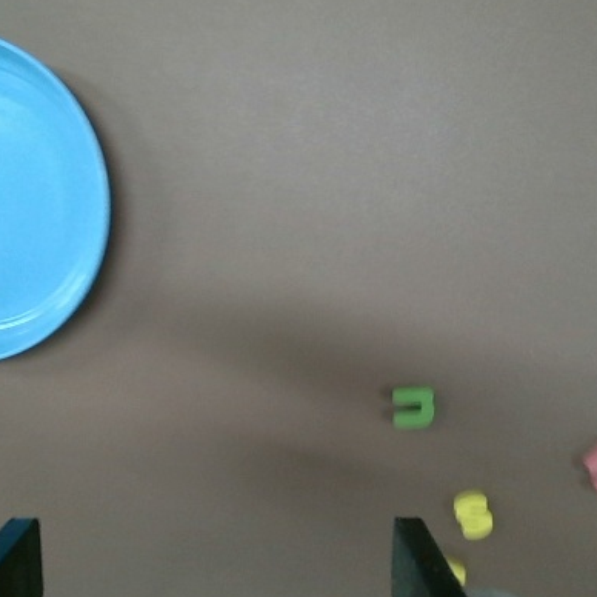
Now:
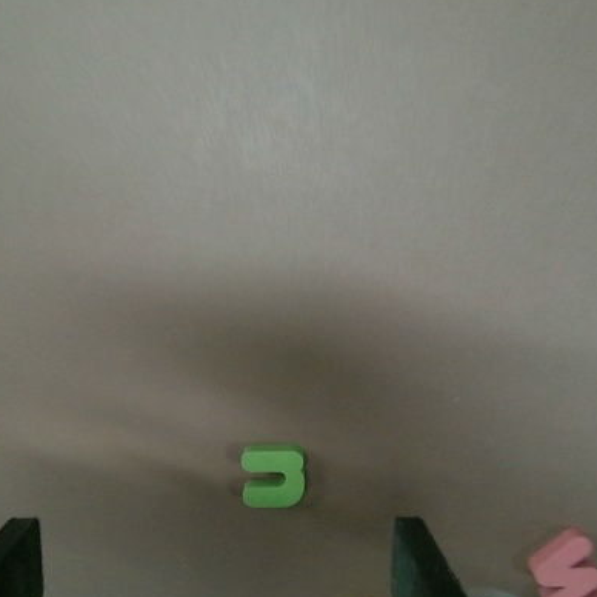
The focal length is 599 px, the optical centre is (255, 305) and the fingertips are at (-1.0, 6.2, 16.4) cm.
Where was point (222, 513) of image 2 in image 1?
[376, 435]
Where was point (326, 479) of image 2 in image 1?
[449, 405]
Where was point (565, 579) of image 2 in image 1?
out of view
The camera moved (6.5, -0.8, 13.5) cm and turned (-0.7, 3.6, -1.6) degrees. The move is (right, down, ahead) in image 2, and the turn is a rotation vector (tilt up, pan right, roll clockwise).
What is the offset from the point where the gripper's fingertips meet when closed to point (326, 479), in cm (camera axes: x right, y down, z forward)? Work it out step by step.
Same point in image 1: (449, 405)
Lens distortion: small
Without the rotation = (449, 405) rotated by (0.7, -3.6, 1.6) degrees = (405, 401)
Shift in x = 405 − 326 = 79 px
Pixels from centre = 405 − 255 = 150 px
Depth = (focal length × move right − pixels from centre × move ahead) ÷ shift = (599 × 6.5 − 150 × 13.5) ÷ 79 = (3893.5 − 2025) ÷ 79 = 1868.5 ÷ 79 = 23.7 cm
Right of the camera = (x − centre x) × depth ÷ focal length = (326 − 255) × 23.7 ÷ 599 = 2.8 cm
Down from the camera = (y − centre y) × depth ÷ focal length = (479 − 305) × 23.7 ÷ 599 = 6.9 cm
From the fingertips = (right, down, depth) − fingertips = (2.8, 6.9, 23.7) − (-1.0, 6.2, 16.4) = (3.8, 0.7, 7.3) cm
Between the fingers? no
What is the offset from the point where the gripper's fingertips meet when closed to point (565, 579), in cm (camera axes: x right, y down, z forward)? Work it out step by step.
Same point in image 1: out of view, so can't triangulate
Depth by eye ≈ 22.9 cm
Right of the camera ≈ 12.0 cm
Down from the camera ≈ 10.6 cm
From the fingertips = (right, down, depth) − fingertips = (12.0, 10.6, 22.9) − (-1.0, 6.2, 16.4) = (13.0, 4.4, 6.5) cm
Between the fingers? no
